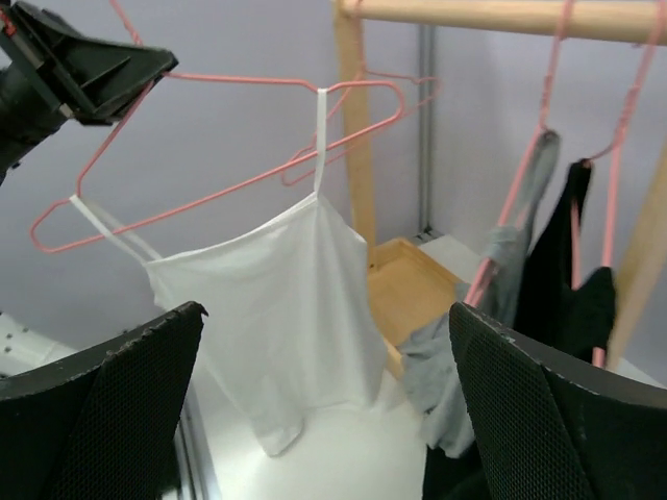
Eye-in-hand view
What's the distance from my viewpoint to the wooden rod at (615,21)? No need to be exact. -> roughly 0.31 m
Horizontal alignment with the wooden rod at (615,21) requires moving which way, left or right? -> right
